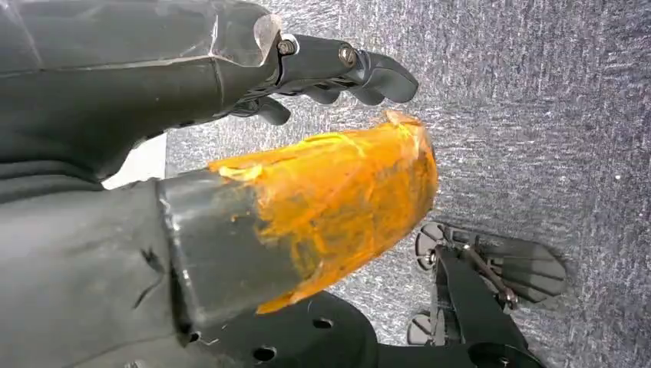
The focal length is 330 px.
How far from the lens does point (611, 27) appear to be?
422mm

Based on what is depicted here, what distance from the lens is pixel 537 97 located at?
47.5cm

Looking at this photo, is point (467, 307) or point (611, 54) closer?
point (467, 307)

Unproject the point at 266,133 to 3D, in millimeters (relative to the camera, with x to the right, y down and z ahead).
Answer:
(-168, -136, 850)

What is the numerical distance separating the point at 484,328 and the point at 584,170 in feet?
1.072

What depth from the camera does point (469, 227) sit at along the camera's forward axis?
53.9 centimetres

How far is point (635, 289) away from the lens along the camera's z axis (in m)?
0.417

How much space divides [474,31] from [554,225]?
0.324 meters

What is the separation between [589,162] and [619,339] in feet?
0.778

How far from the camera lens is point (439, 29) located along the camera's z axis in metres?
0.560

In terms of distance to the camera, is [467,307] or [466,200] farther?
[466,200]

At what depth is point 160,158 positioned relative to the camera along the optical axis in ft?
3.959

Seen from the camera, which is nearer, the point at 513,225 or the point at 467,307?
the point at 467,307

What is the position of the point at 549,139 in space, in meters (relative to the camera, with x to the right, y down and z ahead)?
(0.313, -0.066, 0.468)

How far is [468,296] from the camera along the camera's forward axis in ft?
1.019

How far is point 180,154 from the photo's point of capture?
44.57 inches

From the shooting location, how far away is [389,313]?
65.1 centimetres

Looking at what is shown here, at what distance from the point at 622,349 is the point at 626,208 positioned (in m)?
0.186

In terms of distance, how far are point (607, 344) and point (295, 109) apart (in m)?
0.692

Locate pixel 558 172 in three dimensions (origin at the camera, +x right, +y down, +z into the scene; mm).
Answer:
(323, -18, 462)

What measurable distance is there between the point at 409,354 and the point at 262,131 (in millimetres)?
740
